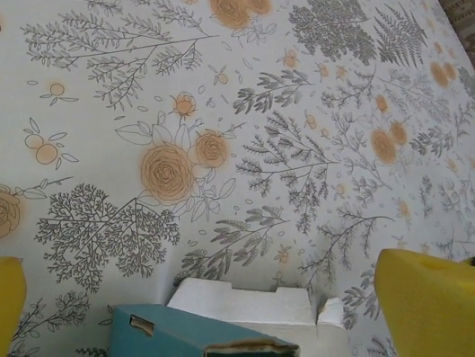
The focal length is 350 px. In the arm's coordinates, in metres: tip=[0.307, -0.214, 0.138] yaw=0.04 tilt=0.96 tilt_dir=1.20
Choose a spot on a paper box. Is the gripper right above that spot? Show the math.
Paper box: pixel (146, 330)
Where the gripper would land: (88, 280)
Offset right in the image ≈ 0.013 m
Offset up in the image ≈ -0.021 m
Image right, in the arm's axes = (cos(yaw), sin(yaw)) = (cos(0.04), sin(0.04)) = (0.999, 0.040)
Image up, in the arm's axes = (-sin(yaw), cos(yaw)) = (-0.040, 0.999)
Move = offset right × image right + offset up × image up = 0.013 × (0.999, 0.040) + (-0.021) × (-0.040, 0.999) = (0.014, -0.020) m
New position = tip + move = (0.307, -0.214) + (0.014, -0.020) = (0.321, -0.234) m
Length of the move = √(0.014² + (-0.020)²) = 0.024 m
Lined up (within 0.02 m)? 0.024 ≥ 0.02, so no
